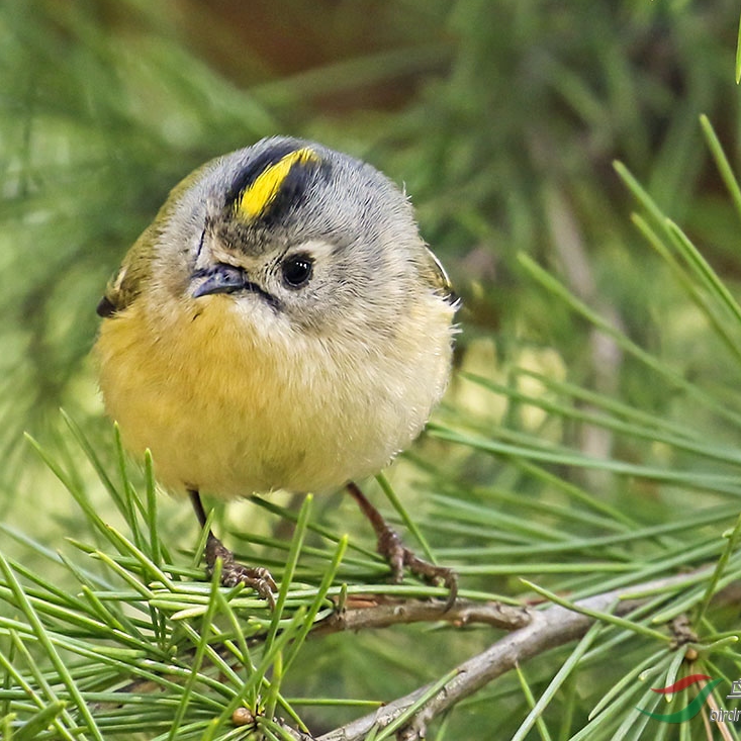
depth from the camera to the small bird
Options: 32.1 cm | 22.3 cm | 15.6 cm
22.3 cm

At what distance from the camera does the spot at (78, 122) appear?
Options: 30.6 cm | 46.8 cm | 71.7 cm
30.6 cm

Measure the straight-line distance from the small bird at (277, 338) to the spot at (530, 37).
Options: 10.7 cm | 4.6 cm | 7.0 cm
10.7 cm

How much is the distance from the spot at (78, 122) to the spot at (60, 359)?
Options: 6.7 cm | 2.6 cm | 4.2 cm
4.2 cm

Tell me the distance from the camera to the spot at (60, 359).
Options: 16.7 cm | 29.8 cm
29.8 cm

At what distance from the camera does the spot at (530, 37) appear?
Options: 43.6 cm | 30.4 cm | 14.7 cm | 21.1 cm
30.4 cm

